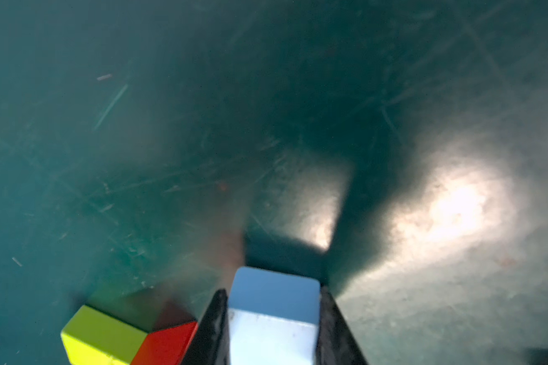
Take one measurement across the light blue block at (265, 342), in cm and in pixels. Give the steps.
True size: about 2.5 cm
Edges: (230, 337), (314, 349)
Size in pixels = sqrt((314 - 230)^2 + (349 - 337)^2) = 85 px
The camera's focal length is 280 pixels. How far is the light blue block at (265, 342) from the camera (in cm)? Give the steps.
Distance from the camera = focal length * true size / size in pixels = 280 * 2.5 / 85 = 8.2 cm
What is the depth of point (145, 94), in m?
0.081
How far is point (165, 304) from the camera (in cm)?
12.5
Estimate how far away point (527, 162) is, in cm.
6.1
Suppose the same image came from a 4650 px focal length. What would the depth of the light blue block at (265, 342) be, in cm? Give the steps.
Distance from the camera = focal length * true size / size in pixels = 4650 * 2.5 / 85 = 136.8 cm
